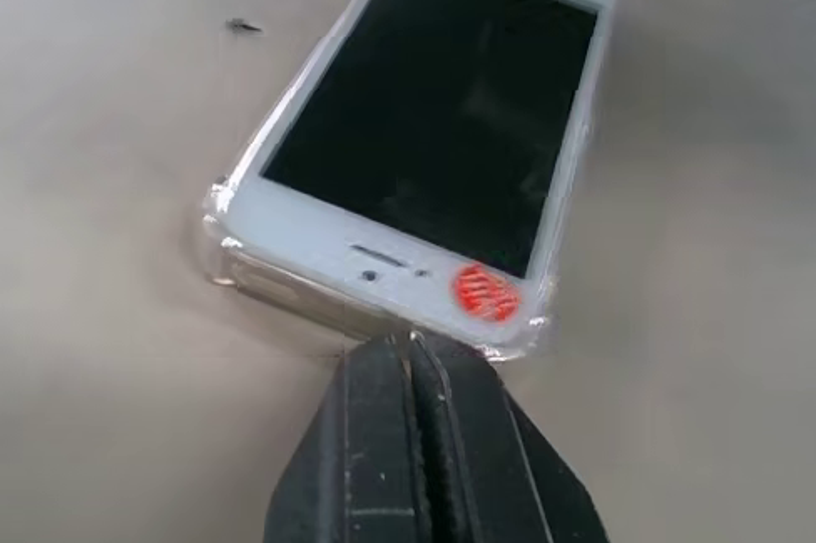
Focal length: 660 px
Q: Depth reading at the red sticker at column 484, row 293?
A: 11.0 cm.
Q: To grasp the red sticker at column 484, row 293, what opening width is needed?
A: My estimate is 1.1 cm.
